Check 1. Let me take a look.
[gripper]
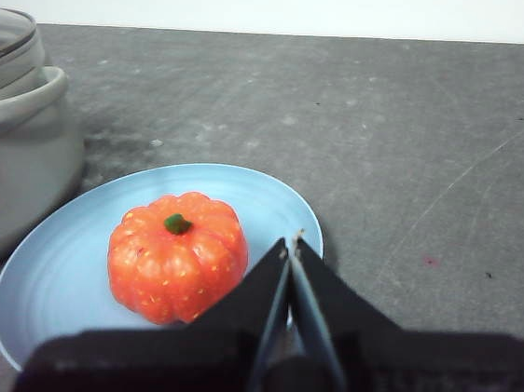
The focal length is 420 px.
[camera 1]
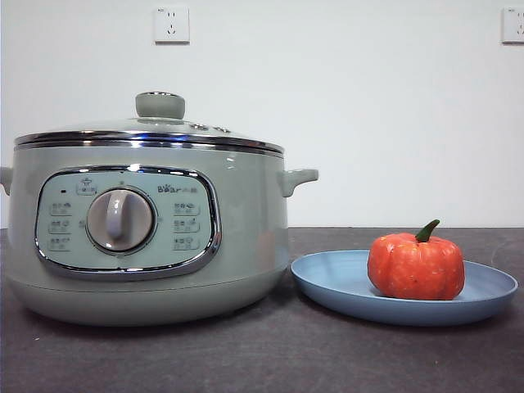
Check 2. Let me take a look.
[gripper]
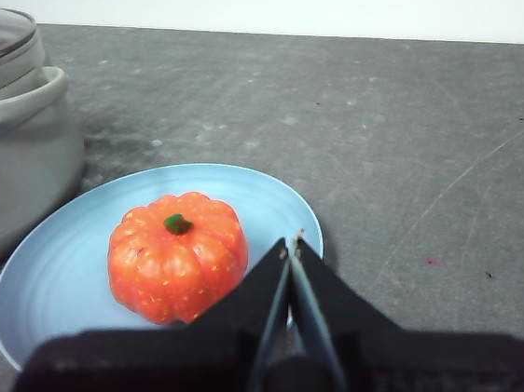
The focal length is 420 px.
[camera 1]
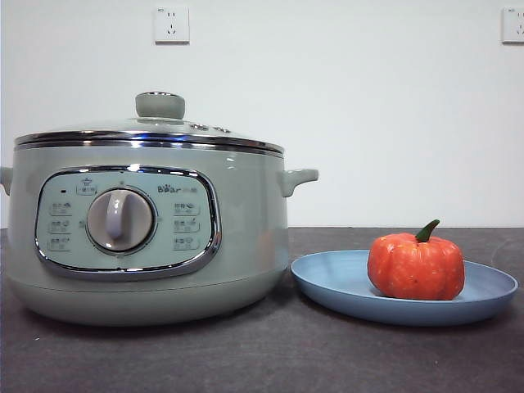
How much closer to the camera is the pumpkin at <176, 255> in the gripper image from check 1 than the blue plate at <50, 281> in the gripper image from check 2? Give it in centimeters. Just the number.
5
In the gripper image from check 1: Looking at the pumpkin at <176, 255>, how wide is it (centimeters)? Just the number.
8
